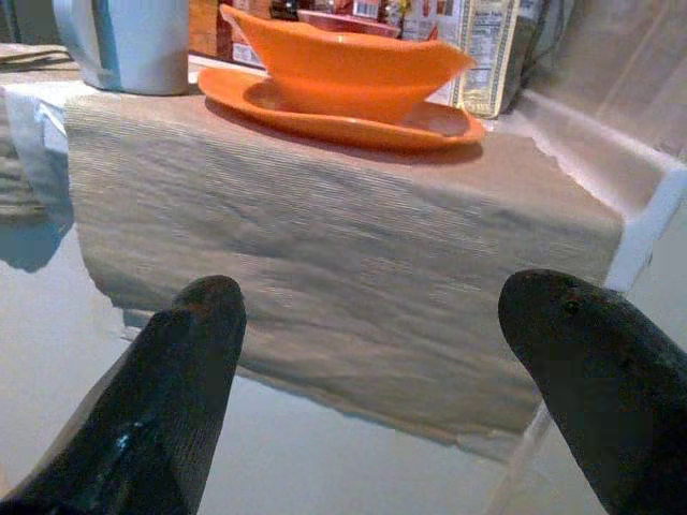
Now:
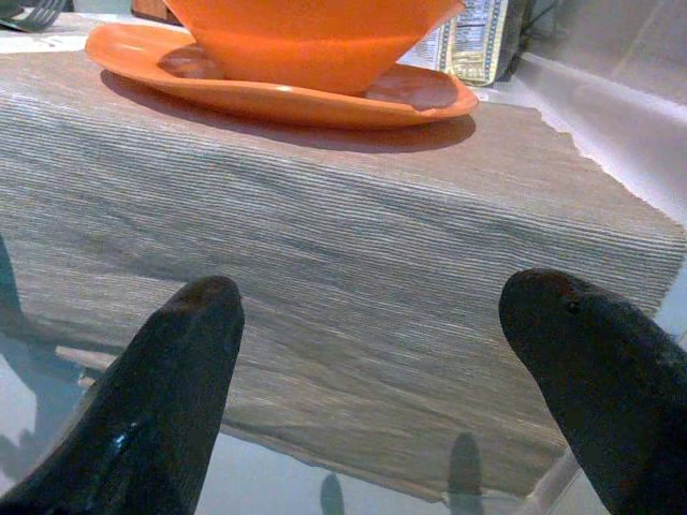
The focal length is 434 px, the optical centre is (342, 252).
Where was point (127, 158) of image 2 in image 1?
[245, 165]
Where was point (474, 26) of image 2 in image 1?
[482, 69]
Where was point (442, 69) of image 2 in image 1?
[455, 104]
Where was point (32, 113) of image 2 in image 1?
[180, 133]
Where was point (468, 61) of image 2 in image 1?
[477, 98]
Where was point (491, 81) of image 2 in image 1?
[495, 114]
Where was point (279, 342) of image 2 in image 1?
[339, 304]
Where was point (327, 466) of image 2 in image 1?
[364, 415]
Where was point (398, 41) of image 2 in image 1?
[425, 87]
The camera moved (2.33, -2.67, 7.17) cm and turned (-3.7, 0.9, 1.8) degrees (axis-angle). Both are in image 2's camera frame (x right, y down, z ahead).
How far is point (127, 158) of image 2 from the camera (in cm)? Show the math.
Match in image 1: (245, 165)
Lens distortion: small
Without the rotation = (245, 165) rotated by (3.7, -0.9, -1.8) degrees = (233, 138)
Parallax in x = 233 - 127 = 106 px
Pixels from centre = 233 - 342 = -109 px
Depth = (focal length * move right - pixels from centre * move ahead) / parallax = (434 * 2.33 - (-109) * 7.17) / 106 = (1011.22 - (-781.53)) / 106 = 1792.75 / 106 = 16.9 cm
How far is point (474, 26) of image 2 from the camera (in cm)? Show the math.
Match in image 1: (482, 69)
Lens distortion: small
Without the rotation = (482, 69) rotated by (3.7, -0.9, -1.8) degrees = (472, 32)
Parallax in y = 32 - 26 = 6 px, too small to triangulate
Estimated depth ~ 42.8 cm
